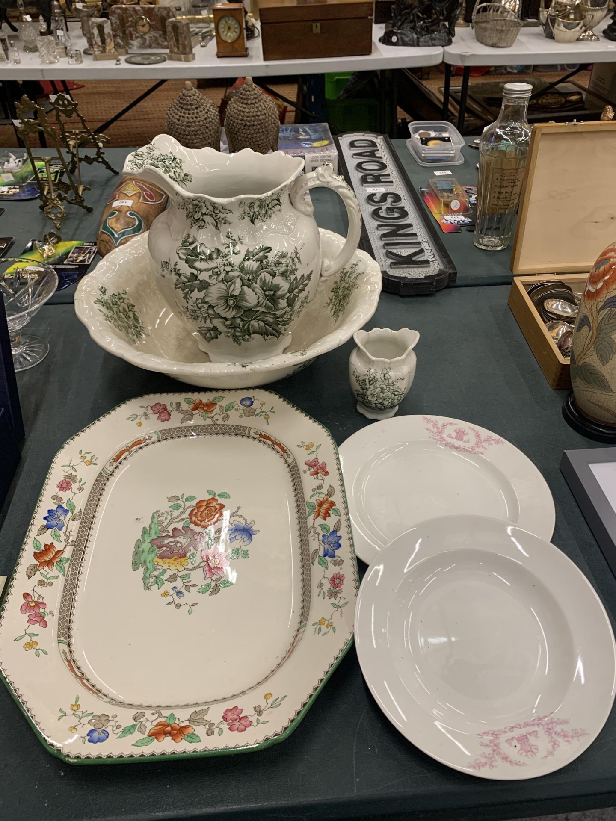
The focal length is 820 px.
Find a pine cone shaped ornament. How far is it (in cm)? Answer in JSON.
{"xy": [252, 120], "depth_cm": 153.8}
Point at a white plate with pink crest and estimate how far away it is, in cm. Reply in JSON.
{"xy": [437, 479], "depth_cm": 100.9}
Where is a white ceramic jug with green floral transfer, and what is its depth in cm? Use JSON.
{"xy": [239, 242], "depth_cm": 99.0}
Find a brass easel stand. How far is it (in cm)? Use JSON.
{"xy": [48, 184], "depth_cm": 152.2}
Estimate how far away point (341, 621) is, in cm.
84.8
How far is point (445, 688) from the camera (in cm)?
82.7
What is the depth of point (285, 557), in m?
0.938
